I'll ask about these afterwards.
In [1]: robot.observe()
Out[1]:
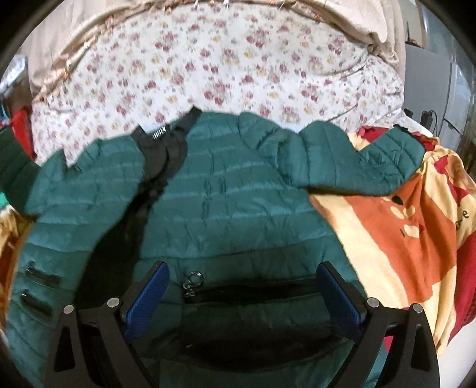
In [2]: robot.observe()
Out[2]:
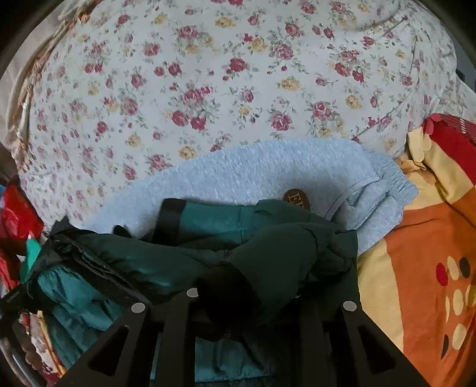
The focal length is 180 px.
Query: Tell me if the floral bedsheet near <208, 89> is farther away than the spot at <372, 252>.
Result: Yes
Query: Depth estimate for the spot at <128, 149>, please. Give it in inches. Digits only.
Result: 10.1
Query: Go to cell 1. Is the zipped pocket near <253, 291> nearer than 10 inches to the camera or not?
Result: Yes
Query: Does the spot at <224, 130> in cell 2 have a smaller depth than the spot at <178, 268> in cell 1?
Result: No
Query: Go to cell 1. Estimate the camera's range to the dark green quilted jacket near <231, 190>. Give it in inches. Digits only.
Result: 8.9
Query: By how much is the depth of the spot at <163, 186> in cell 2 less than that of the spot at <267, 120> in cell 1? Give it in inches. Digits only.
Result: 3.7
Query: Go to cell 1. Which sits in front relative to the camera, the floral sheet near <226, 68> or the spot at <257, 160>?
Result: spot at <257, 160>
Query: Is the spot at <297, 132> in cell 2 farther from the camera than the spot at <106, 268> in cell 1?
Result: Yes
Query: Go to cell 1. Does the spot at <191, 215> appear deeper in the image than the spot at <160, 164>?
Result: No
